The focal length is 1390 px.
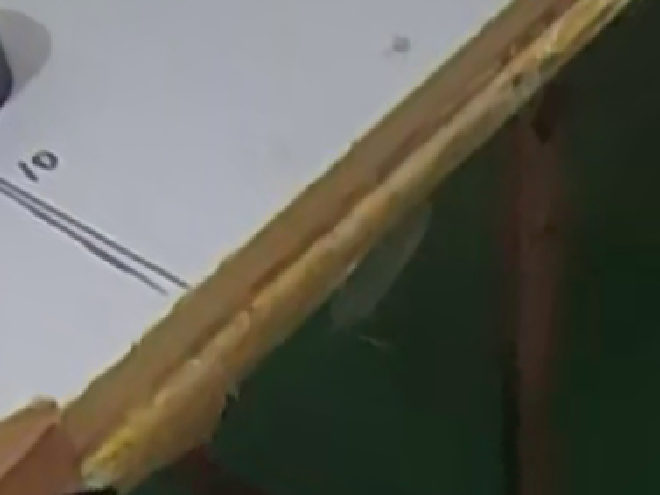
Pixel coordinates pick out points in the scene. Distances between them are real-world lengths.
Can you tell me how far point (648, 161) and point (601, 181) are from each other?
0.05m

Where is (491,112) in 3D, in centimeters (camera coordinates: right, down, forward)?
(4.2, -3.5, 36.4)

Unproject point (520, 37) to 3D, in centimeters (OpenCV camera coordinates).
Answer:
(5.1, -5.6, 36.9)

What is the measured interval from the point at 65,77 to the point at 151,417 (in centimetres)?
28.4

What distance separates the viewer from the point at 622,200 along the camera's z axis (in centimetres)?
130.2

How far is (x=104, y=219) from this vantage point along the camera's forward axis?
1.963ft

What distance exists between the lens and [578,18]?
38.1 cm

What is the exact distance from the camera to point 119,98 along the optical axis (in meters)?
0.57

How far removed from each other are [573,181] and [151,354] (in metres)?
1.03

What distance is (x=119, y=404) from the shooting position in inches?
11.62

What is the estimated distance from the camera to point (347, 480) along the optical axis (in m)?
1.08

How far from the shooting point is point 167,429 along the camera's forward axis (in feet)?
1.01

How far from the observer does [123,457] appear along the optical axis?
0.30 m

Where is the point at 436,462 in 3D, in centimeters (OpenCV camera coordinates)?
(8.4, 16.8, 108.7)

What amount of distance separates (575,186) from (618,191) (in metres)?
0.04

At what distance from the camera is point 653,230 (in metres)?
1.33
